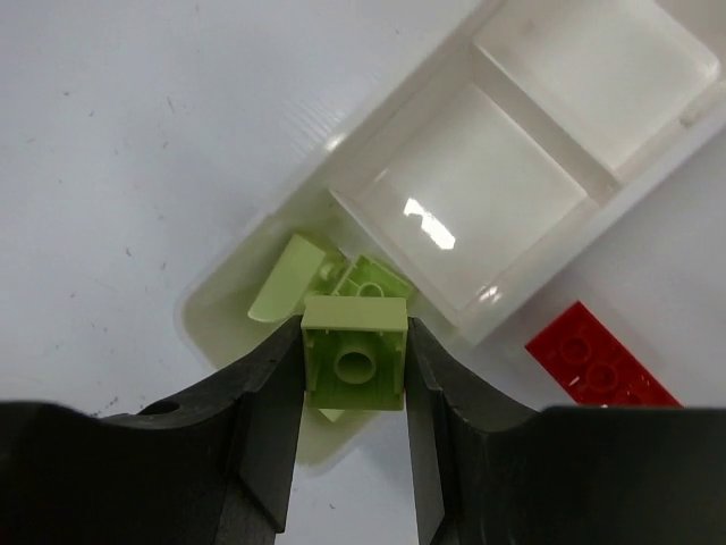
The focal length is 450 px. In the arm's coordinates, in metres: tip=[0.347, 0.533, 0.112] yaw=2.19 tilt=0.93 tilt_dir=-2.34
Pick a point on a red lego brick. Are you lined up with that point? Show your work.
Red lego brick: pixel (596, 369)
Where the gripper would land, going straight down: (355, 326)
Error right in the image ≈ 0.091 m
Error up in the image ≈ -0.023 m
Image right, in the arm's axes = (cos(yaw), sin(yaw)) = (cos(2.19), sin(2.19)) = (-0.580, 0.814)
Image up, in the arm's axes = (-sin(yaw), cos(yaw)) = (-0.814, -0.580)
Move = error right * image right + error up * image up = 0.091 * (-0.580, 0.814) + (-0.023) * (-0.814, -0.580) = (-0.034, 0.087) m
Target = tip + move = (0.347, 0.533) + (-0.034, 0.087) = (0.313, 0.620) m
Length of the move = sqrt((-0.034)^2 + 0.087^2) = 0.093 m
Lined up (within 0.02 m)? 0.093 >= 0.02, so no
